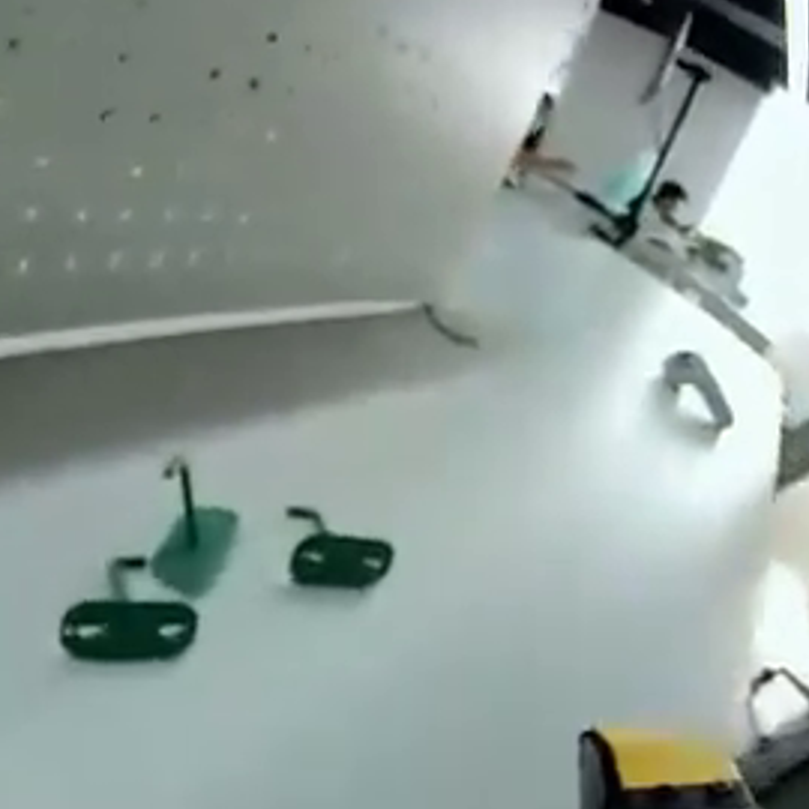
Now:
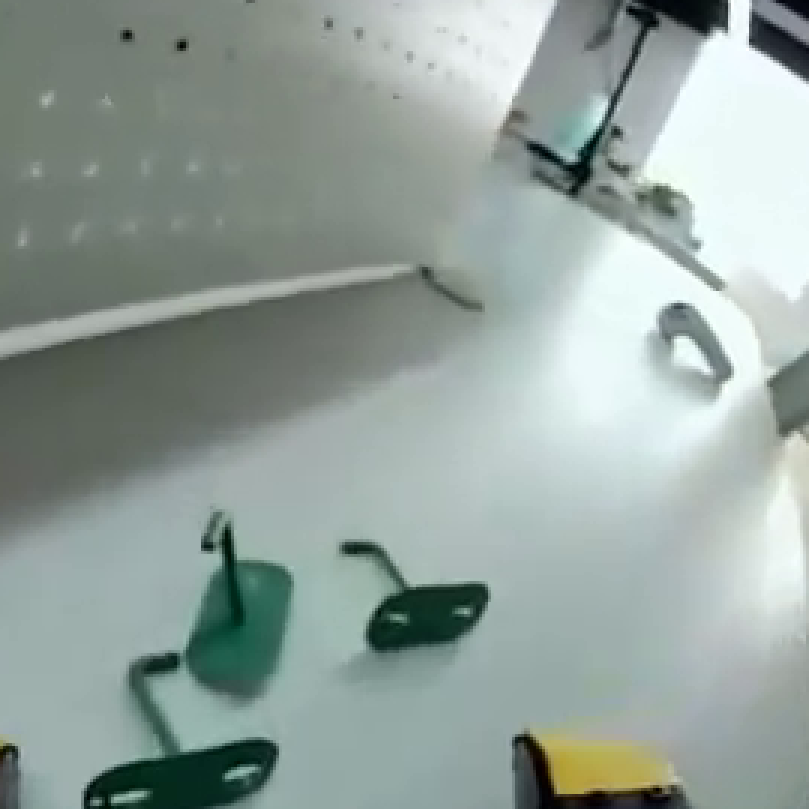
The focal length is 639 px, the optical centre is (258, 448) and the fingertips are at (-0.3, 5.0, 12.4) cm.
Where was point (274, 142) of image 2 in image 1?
[278, 184]
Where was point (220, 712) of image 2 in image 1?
[166, 594]
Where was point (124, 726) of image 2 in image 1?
[98, 592]
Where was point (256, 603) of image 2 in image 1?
[208, 535]
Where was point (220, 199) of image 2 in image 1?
[222, 226]
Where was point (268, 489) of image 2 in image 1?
[236, 464]
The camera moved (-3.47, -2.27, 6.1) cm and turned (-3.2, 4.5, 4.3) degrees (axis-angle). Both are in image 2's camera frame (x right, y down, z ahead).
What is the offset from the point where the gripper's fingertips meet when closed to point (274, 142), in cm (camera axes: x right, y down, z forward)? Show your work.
Same point in image 1: (278, 184)
Lens distortion: large, but it mostly cancels out here
Without the rotation = (278, 184) rotated by (3.2, -4.5, -4.3) degrees = (206, 142)
Shift in x = 206 - 274 = -68 px
Pixels from centre = 206 - 258 = -52 px
Depth = (focal length * move right - pixels from centre * move ahead) / shift = (639 * (-3.47) - (-52) * 6.1) / (-68) = (-2217.33 - (-317.2)) / (-68) = -1900.13 / (-68) = 27.9 cm
Right of the camera ≈ 0.7 cm
Down from the camera ≈ -14.5 cm
From the fingertips = (right, down, depth) - fingertips = (0.7, -14.5, 27.9) - (-0.3, 5.0, 12.4) = (1.0, -19.5, 15.5) cm
Between the fingers? no
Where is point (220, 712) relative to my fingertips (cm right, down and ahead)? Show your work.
Same point in image 1: (166, 594)
Lens distortion: large, but it mostly cancels out here
Without the rotation = (166, 594) rotated by (3.2, -4.5, -4.3) degrees = (125, 567)
Shift in y = 567 - 712 = -145 px
Pixels from centre = 567 - 448 = 119 px
Depth = (focal length * move down - pixels from centre * move ahead) / shift = (639 * (-2.27) - 119 * 6.1) / (-145) = (-1450.53 - 725.9) / (-145) = -2176.43 / (-145) = 15.0 cm
Right of the camera ≈ -1.0 cm
Down from the camera ≈ 6.6 cm
From the fingertips = (right, down, depth) - fingertips = (-1.0, 6.6, 15.0) - (-0.3, 5.0, 12.4) = (-0.7, 1.6, 2.6) cm
Between the fingers? no
